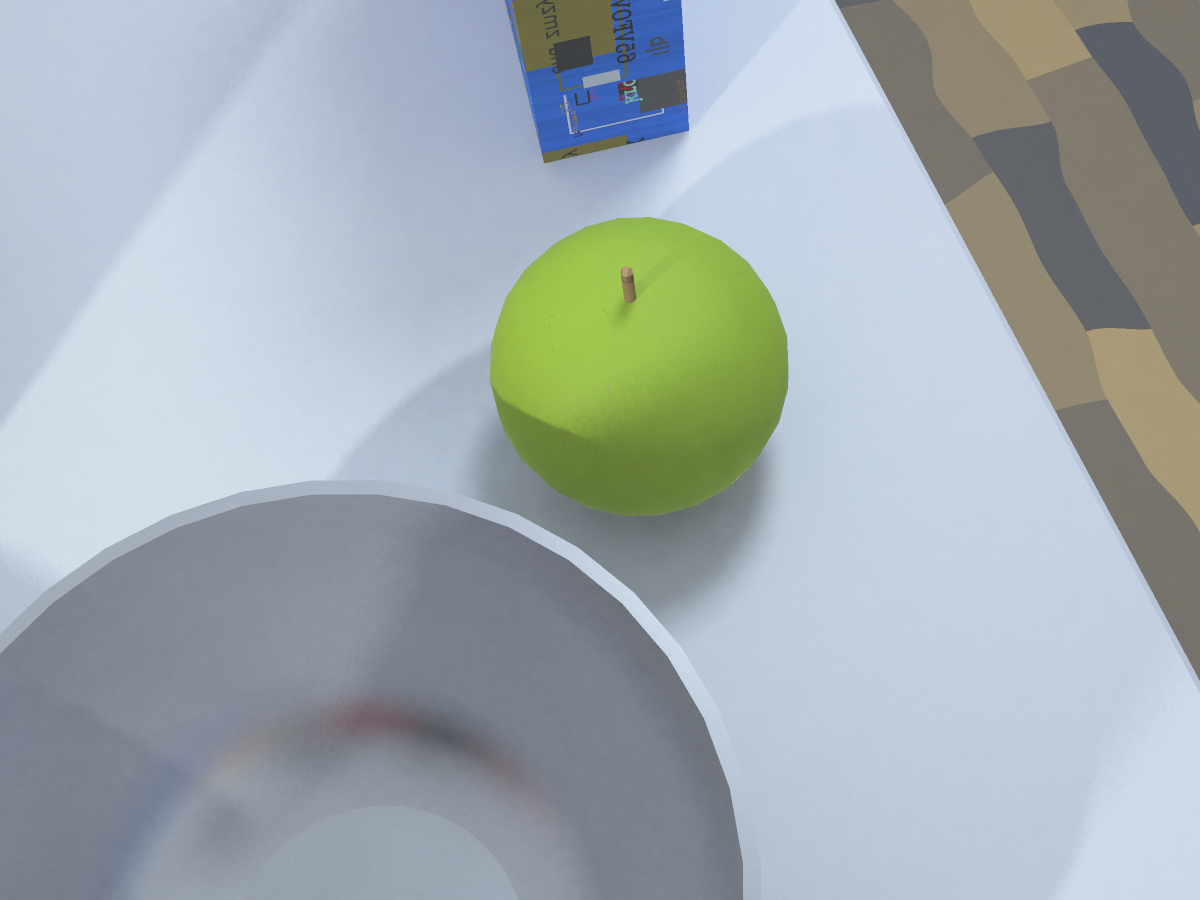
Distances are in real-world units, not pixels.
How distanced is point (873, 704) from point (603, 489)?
0.075 meters

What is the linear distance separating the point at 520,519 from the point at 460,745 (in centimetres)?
6.7

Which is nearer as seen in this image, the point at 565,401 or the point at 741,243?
the point at 565,401

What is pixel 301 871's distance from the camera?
14.54 inches

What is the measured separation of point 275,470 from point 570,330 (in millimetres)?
95

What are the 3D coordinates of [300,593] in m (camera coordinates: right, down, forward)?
(-0.061, 0.029, 0.360)

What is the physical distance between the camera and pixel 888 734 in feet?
1.233

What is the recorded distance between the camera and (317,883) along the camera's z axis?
36.8cm

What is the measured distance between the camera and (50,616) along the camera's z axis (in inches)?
13.10

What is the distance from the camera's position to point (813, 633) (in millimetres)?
387

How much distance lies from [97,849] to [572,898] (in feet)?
0.318

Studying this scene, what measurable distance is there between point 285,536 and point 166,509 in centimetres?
7.6

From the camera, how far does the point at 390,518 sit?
342 mm

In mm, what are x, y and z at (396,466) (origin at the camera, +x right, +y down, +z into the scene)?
(-48, 4, 413)

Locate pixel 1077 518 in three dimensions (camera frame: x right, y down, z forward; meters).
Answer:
(0.107, 0.015, 0.393)

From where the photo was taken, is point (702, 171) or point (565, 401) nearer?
point (565, 401)

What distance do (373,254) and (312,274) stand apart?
1.6cm

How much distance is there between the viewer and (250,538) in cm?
34.6

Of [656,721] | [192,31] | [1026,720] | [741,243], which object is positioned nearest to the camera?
[656,721]

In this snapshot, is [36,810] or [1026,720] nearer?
[36,810]

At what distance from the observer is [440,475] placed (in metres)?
0.411

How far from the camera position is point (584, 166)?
17.49 inches

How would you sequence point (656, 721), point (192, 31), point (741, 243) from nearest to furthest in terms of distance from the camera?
point (656, 721) < point (741, 243) < point (192, 31)
